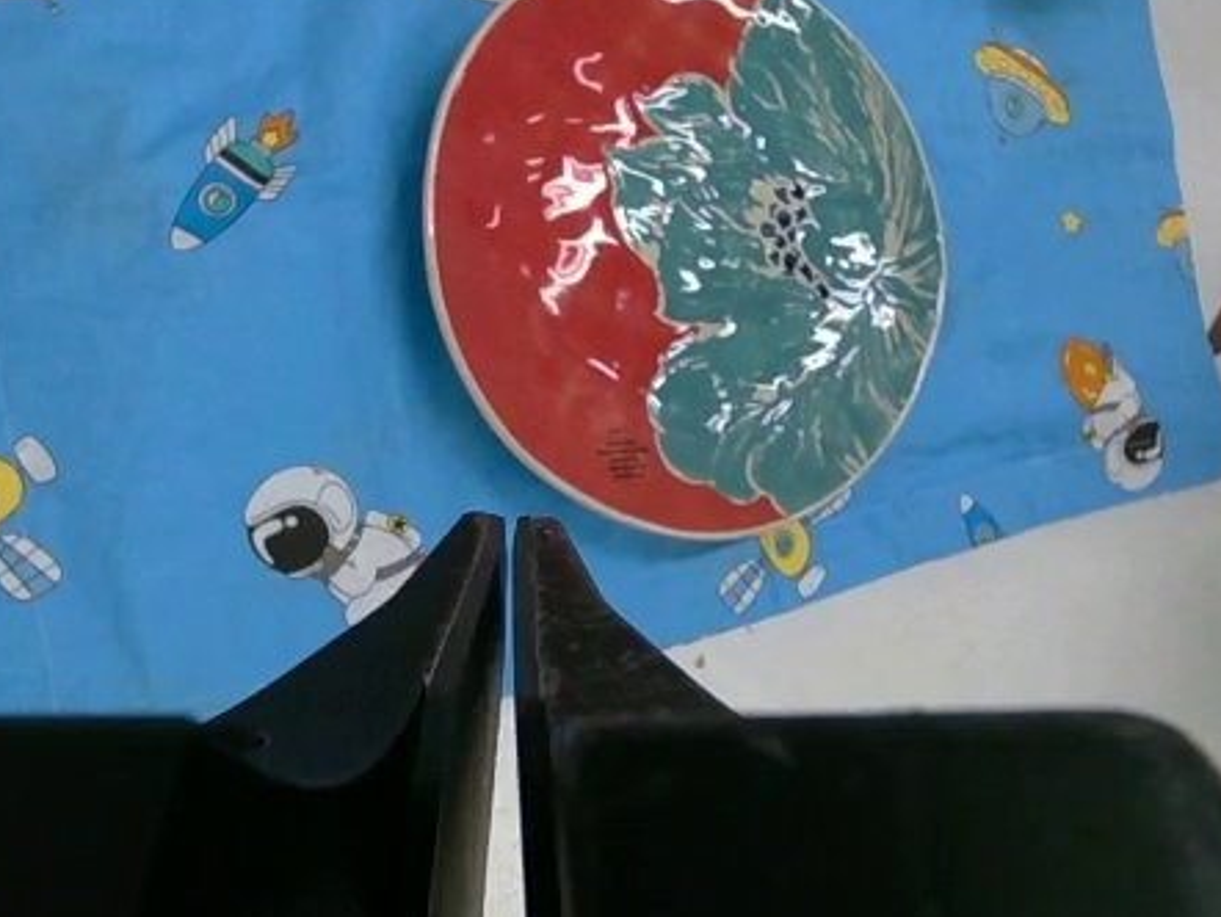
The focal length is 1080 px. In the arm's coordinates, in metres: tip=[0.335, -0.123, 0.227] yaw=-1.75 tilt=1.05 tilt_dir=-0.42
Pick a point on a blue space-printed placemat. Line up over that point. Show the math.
Blue space-printed placemat: at (125, 73)
Spot straight below the gripper: (273, 540)
Offset right in the image ≈ -0.049 m
Offset up in the image ≈ 0.145 m
Image right, in the arm's axes = (cos(yaw), sin(yaw)) = (cos(-1.75), sin(-1.75)) = (-0.178, -0.984)
Image up, in the arm's axes = (-sin(yaw), cos(yaw)) = (0.984, -0.178)
Move = offset right * image right + offset up * image up = -0.049 * (-0.178, -0.984) + 0.145 * (0.984, -0.178) = (0.151, 0.022) m
New position = tip + move = (0.335, -0.123) + (0.151, 0.022) = (0.486, -0.101) m
Length of the move = sqrt(0.151^2 + 0.022^2) = 0.153 m
Lined up to begin with (within 0.02 m)? 0.153 >= 0.02, so no
